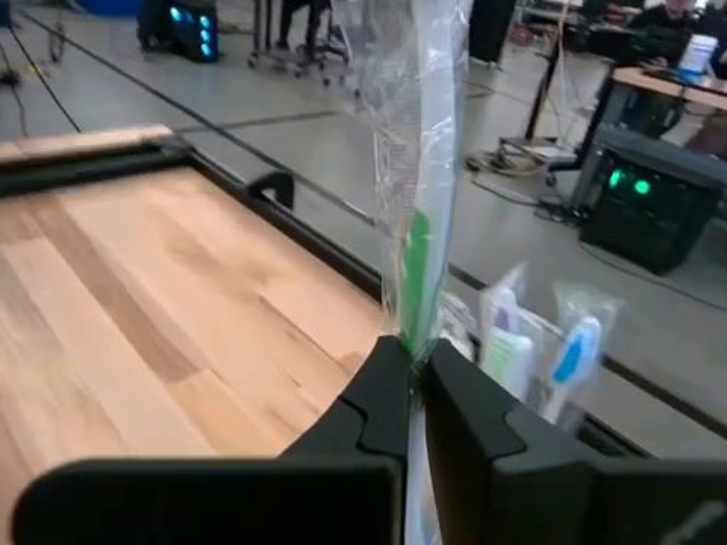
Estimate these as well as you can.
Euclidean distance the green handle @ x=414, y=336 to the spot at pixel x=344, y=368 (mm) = 342
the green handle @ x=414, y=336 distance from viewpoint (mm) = 98
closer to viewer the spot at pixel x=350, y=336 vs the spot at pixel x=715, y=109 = spot at pixel x=350, y=336
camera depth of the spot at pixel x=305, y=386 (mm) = 407
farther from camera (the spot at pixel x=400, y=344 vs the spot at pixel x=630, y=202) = spot at pixel x=630, y=202
